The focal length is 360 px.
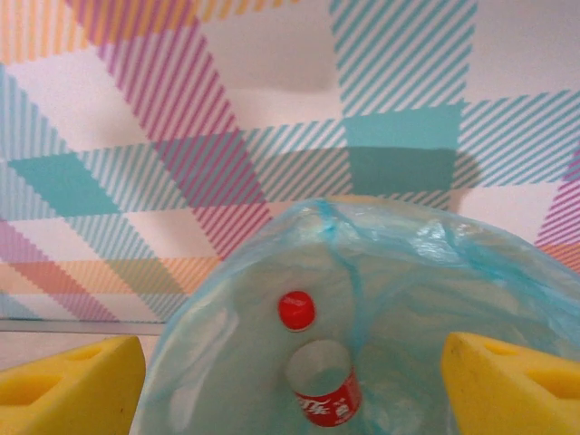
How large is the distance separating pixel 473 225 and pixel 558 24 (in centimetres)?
13.2

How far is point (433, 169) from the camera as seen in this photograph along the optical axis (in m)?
0.307

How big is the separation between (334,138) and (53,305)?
0.607 meters

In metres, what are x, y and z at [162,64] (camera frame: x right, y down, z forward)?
(-0.093, -0.116, 0.266)

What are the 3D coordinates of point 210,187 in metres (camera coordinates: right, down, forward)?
(-0.075, -0.032, 0.359)

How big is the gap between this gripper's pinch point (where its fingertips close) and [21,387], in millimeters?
59

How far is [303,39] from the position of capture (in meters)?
0.240

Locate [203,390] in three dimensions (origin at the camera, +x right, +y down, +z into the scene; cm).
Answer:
(-5.8, 12.0, 24.8)

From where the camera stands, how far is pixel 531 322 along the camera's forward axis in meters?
0.207

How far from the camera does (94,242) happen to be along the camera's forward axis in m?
0.462

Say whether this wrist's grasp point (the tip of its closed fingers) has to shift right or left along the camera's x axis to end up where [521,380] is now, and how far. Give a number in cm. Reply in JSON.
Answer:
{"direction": "right", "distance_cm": 4.2}

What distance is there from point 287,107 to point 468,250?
0.547ft

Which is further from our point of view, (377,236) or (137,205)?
(137,205)

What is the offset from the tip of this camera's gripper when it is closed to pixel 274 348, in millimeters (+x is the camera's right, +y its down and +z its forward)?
(-12, 79, 220)

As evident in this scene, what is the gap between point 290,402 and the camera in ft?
1.149

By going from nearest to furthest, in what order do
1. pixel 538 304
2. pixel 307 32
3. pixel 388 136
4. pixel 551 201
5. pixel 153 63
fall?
pixel 538 304, pixel 307 32, pixel 153 63, pixel 388 136, pixel 551 201

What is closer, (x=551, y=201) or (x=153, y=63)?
(x=153, y=63)

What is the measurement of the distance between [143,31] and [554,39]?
27.1 centimetres

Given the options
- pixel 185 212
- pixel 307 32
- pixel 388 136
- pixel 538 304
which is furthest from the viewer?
pixel 185 212

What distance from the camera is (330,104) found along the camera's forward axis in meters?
0.274

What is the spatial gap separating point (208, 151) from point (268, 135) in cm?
6.0

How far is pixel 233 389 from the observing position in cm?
28.2

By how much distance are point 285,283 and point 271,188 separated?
10.5 centimetres

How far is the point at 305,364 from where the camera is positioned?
323 millimetres

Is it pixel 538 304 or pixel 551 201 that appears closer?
pixel 538 304

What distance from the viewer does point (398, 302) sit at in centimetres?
29.7

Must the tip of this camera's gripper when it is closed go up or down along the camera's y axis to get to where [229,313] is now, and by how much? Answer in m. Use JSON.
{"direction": "down", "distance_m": 0.031}
